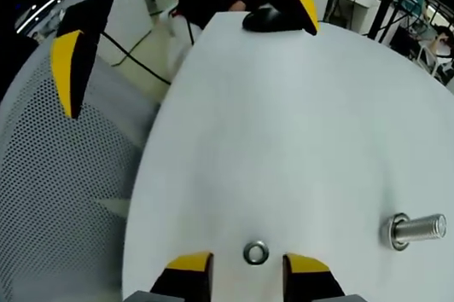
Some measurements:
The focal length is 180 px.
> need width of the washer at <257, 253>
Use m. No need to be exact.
0.02 metres
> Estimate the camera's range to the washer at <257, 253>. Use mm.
126 millimetres
